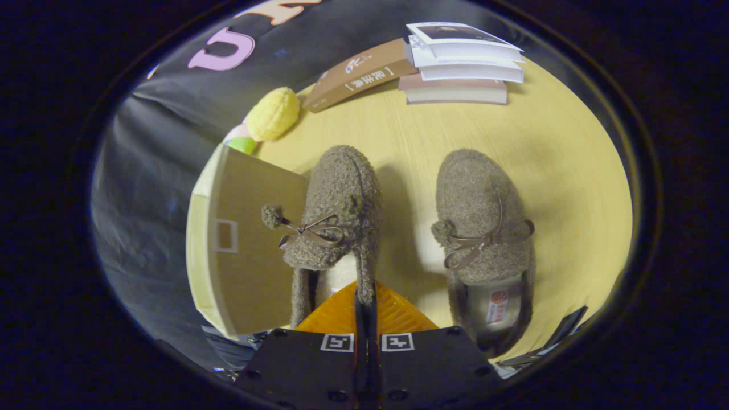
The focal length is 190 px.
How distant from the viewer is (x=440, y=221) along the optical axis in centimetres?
13.6

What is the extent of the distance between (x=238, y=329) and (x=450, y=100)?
44.9 cm

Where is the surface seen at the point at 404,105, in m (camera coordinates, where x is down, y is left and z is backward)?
(-0.210, -0.061, -0.266)

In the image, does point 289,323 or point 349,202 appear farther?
point 289,323

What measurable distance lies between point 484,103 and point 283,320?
454 millimetres

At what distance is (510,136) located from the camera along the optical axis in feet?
0.57

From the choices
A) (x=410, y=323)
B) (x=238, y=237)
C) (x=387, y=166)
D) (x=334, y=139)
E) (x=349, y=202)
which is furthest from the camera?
(x=334, y=139)

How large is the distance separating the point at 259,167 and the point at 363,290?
24.2cm

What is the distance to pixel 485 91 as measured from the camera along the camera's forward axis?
0.17 m

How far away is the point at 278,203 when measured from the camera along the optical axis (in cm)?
25.4

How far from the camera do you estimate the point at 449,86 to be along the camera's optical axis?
0.629ft

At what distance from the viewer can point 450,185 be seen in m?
0.15

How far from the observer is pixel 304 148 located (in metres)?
0.37

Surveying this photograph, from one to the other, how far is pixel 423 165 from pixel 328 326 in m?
0.22

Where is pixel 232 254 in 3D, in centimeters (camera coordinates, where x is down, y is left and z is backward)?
(5.3, 15.0, -16.0)

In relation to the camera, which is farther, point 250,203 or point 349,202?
point 250,203

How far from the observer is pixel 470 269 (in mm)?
109

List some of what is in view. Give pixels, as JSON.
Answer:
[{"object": "wooden table", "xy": [558, 171]}]
